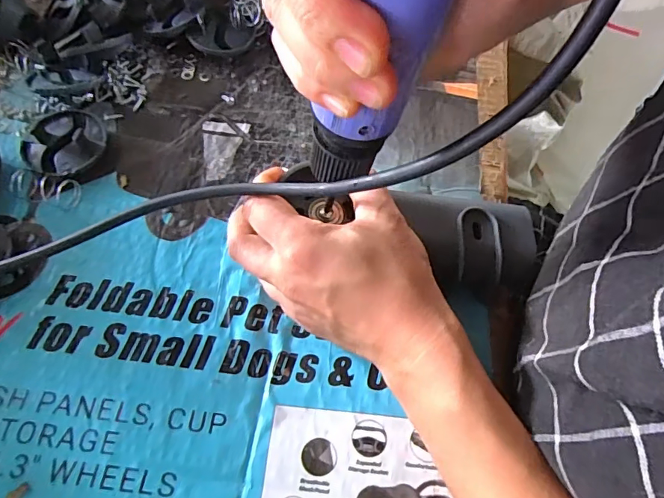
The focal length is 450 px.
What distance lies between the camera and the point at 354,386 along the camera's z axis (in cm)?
26.8

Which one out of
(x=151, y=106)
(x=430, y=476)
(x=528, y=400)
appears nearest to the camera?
(x=528, y=400)

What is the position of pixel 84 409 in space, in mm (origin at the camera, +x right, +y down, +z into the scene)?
(-140, 90, 255)

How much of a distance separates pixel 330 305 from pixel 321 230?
3.9 centimetres

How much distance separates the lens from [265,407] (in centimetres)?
26.3

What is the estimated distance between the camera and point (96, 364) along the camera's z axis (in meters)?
0.266

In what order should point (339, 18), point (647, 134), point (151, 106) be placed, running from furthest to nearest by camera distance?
point (151, 106), point (647, 134), point (339, 18)

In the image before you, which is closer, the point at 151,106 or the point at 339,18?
the point at 339,18

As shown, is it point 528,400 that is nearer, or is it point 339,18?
point 339,18

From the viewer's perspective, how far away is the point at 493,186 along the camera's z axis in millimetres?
336

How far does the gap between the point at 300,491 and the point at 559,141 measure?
95.3 centimetres

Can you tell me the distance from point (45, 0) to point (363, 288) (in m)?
0.411

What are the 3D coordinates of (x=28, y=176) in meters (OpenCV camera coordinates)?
(-0.208, -0.050, 0.310)

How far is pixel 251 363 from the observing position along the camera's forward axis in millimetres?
276

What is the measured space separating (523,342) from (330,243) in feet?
0.366

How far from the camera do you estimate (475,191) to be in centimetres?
33.4

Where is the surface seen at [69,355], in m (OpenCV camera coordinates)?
(-0.155, 0.063, 0.268)

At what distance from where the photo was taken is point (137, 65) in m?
0.375

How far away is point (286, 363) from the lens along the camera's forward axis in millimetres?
278

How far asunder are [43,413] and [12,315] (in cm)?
6.7

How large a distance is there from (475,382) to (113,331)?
8.30 inches

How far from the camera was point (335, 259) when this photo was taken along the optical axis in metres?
0.225

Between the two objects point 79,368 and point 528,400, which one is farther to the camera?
point 79,368
